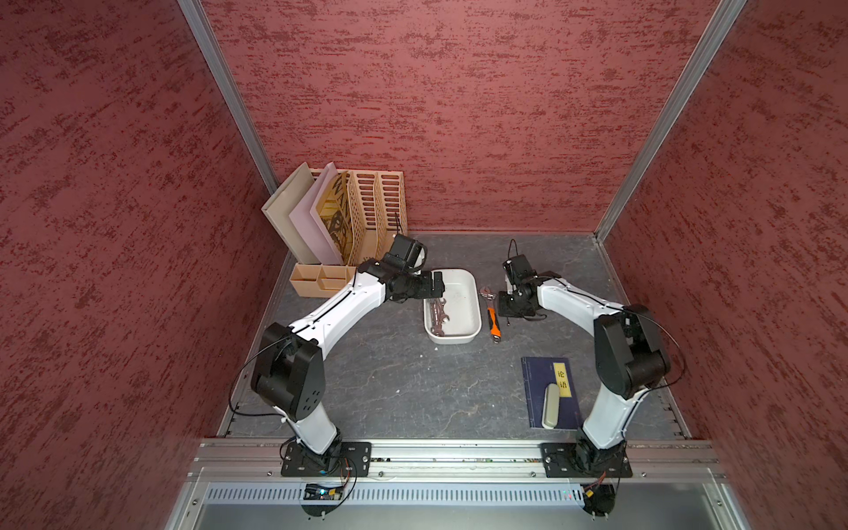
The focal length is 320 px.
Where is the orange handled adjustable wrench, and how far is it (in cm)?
(495, 332), 96.1 cm
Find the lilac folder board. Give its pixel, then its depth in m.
(303, 220), 0.909 m
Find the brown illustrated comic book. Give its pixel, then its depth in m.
(337, 208), 1.012 m
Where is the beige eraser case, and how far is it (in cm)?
(551, 414), 79.3 cm
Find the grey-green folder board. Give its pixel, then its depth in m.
(278, 210), 0.890 m
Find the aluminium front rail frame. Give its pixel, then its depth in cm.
(410, 484), 74.4 cm
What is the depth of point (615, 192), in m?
1.12
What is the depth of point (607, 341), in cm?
50.0
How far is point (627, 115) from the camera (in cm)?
91.5
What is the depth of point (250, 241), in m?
0.98
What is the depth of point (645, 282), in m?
1.01
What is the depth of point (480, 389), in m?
0.87
